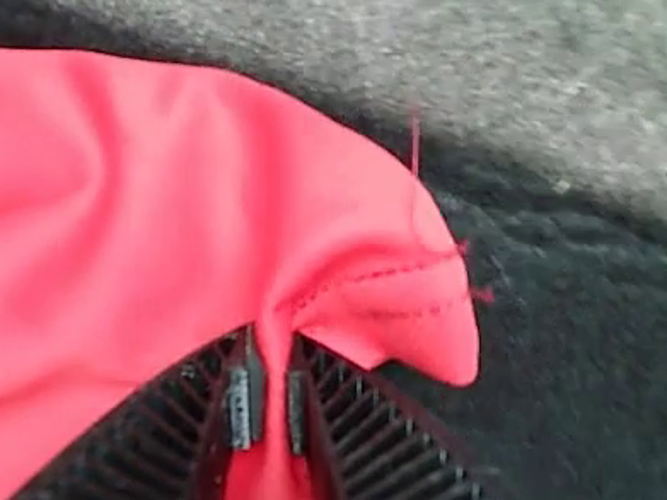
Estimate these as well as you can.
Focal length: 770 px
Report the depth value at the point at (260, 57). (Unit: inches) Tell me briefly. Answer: Approximately 5.6 in.
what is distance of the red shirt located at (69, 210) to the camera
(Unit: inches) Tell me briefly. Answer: That's 5.4 in.
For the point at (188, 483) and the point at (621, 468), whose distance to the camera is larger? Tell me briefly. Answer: The point at (621, 468), I'd say.
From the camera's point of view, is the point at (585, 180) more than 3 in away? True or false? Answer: true
